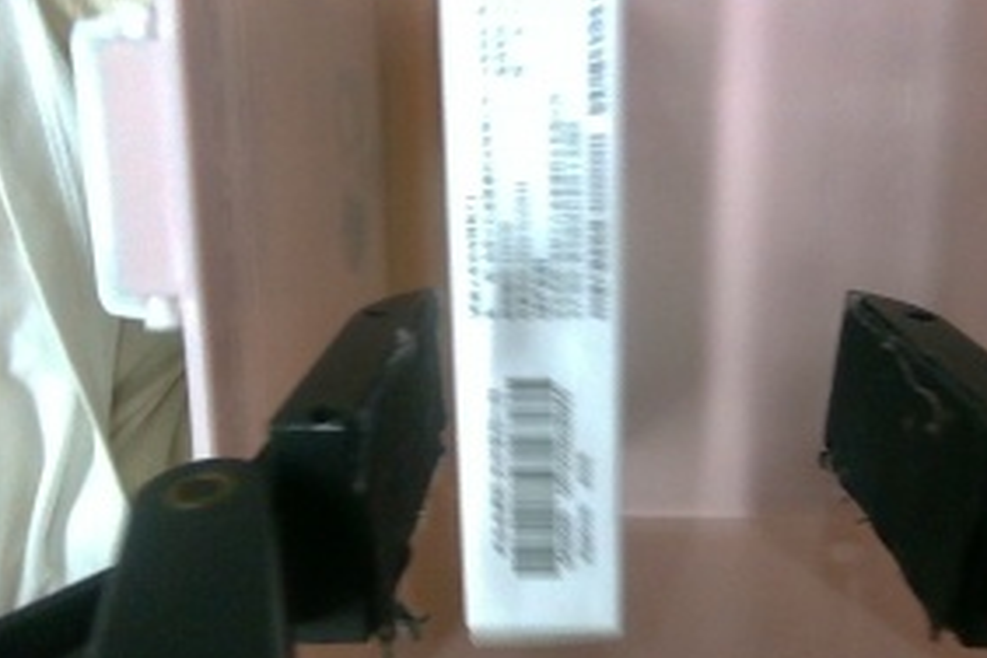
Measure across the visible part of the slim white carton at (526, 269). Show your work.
True size ≈ 2.5 cm
Edge pixels: (449, 269), (621, 269)
Size in pixels = 621 − 449 = 172 px
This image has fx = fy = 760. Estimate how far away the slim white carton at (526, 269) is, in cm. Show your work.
Distance from the camera = focal length × true size / size in pixels = 760 × 2.5 / 172 = 11.0 cm
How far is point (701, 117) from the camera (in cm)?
21.3
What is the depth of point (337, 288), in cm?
15.3
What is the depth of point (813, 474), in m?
0.23
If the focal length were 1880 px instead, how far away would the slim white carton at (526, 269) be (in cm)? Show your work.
Distance from the camera = focal length × true size / size in pixels = 1880 × 2.5 / 172 = 27.3 cm
